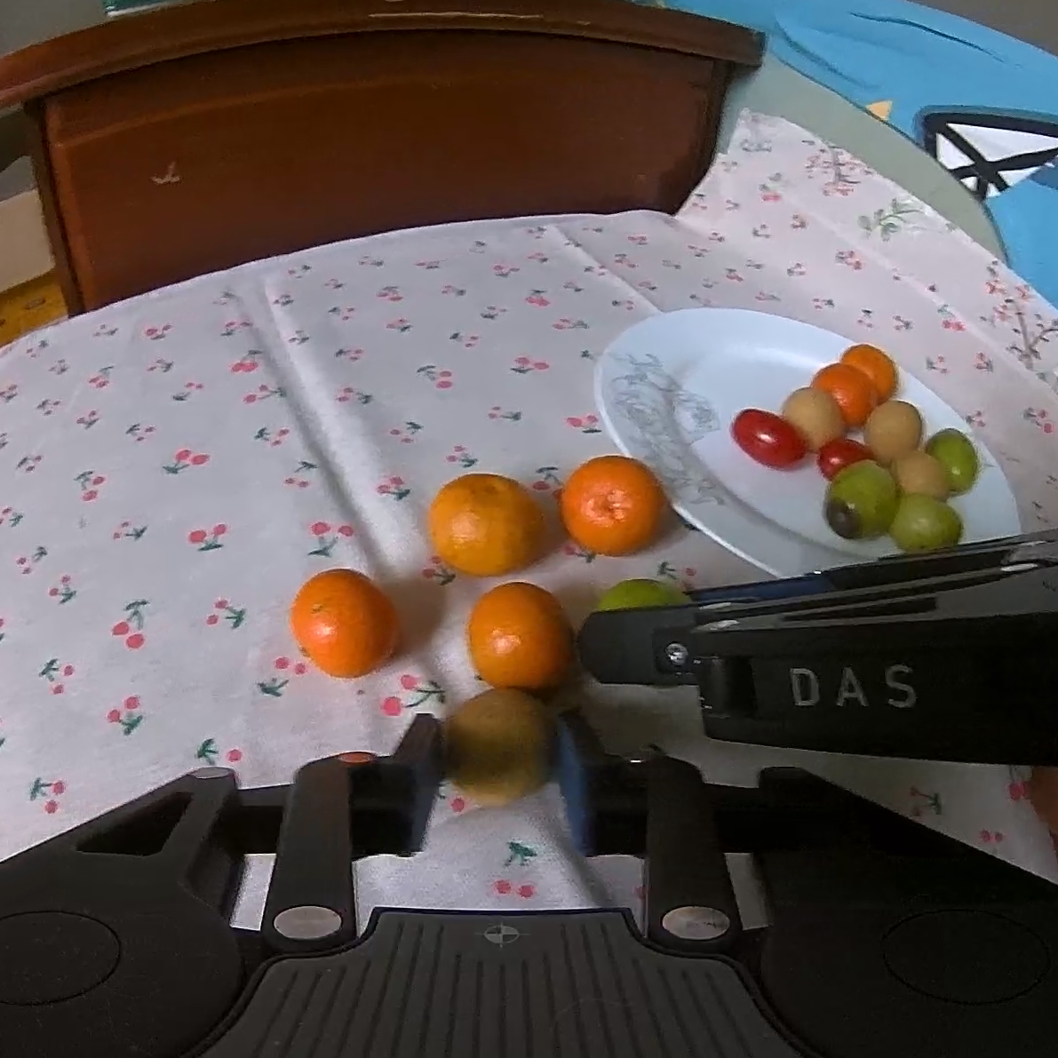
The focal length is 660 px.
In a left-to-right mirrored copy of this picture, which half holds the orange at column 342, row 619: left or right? right
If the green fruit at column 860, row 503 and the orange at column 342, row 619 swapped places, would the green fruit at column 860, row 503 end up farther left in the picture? yes
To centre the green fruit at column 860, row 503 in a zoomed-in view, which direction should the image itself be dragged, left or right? left
